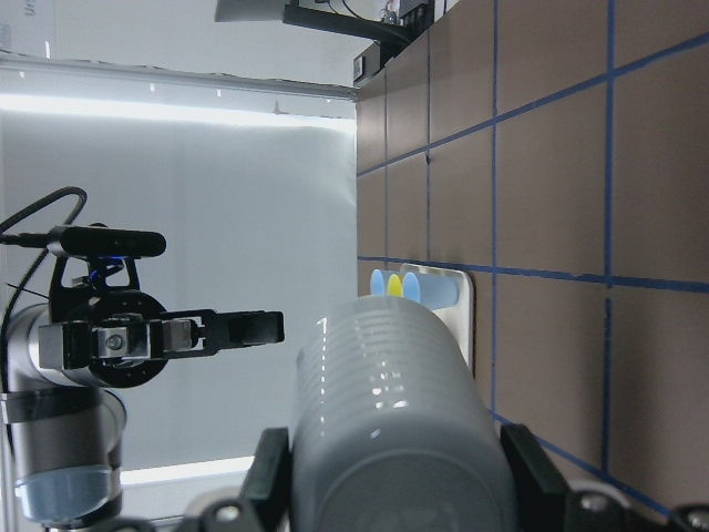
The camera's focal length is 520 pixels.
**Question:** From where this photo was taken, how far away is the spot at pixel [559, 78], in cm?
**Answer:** 68.0 centimetres

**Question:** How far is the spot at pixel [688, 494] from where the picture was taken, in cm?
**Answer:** 51.3 centimetres

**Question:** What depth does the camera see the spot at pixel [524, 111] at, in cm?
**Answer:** 75.4 centimetres

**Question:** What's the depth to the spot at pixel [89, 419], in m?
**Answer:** 0.464 metres

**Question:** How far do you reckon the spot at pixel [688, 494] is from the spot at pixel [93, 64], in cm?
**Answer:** 149.8 centimetres

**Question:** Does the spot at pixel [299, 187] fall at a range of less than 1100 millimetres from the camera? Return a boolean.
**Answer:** false

